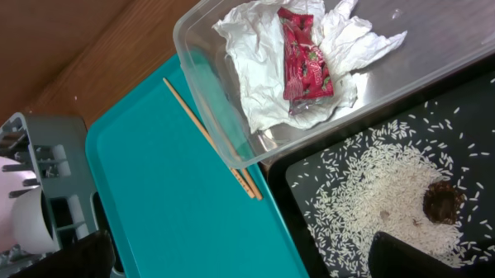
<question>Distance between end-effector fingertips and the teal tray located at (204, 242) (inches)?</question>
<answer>Around 12.9 in.</answer>
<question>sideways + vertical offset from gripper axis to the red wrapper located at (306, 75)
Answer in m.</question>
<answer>0.071 m to the right, 0.022 m up.</answer>
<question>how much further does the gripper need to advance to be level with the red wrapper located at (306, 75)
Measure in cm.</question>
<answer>Around 22.5 cm.</answer>
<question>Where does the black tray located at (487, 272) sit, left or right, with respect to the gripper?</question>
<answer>Right.</answer>
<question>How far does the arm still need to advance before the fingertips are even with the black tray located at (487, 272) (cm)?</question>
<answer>Around 11.4 cm.</answer>
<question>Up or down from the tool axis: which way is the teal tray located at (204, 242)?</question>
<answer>Down.</answer>
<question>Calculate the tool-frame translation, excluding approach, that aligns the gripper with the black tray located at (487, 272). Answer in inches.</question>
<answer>9.4 in to the right, 5.8 in down.</answer>
